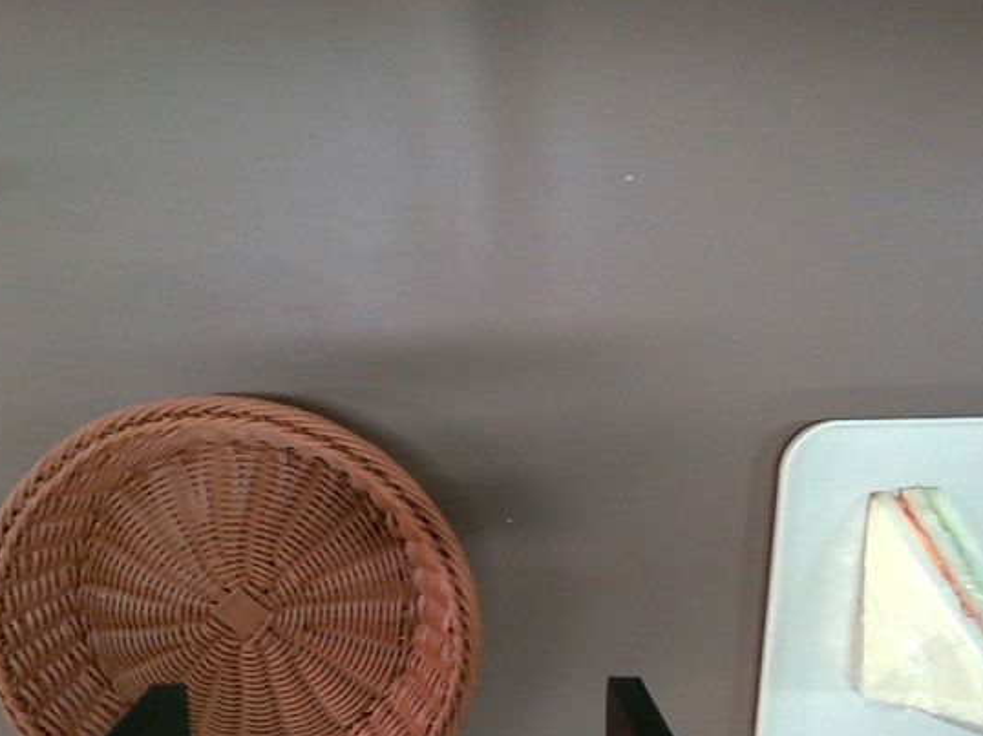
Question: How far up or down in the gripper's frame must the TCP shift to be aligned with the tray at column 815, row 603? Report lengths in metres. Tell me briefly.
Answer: You'd move 0.117 metres down.

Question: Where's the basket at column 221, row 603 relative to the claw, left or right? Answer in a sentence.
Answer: The basket at column 221, row 603 is positioned to the gripper's left.

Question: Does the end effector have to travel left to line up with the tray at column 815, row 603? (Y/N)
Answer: N

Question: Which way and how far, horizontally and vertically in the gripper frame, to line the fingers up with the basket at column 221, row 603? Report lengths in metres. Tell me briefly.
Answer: Go 0.132 metres to the left and 0.109 metres down.

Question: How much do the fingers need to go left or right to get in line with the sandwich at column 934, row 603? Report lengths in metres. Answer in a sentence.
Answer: For the fingers to line up with the sandwich at column 934, row 603, the hand should shift 0.305 metres to the right.

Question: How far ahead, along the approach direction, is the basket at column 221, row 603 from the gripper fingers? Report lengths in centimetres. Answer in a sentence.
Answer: Along the tool axis, the basket at column 221, row 603 sits beyond the tool tip by 28.5 centimetres.

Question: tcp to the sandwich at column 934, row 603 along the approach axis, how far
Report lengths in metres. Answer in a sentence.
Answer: To be level with the sandwich at column 934, row 603, the gripper must still advance 0.243 metres.

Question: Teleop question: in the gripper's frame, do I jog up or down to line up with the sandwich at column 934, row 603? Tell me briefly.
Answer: The gripper should go down.

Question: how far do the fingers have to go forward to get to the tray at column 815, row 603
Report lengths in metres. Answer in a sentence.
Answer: The remaining forward travel before the fingers are even with the tray at column 815, row 603 is 0.299 metres.

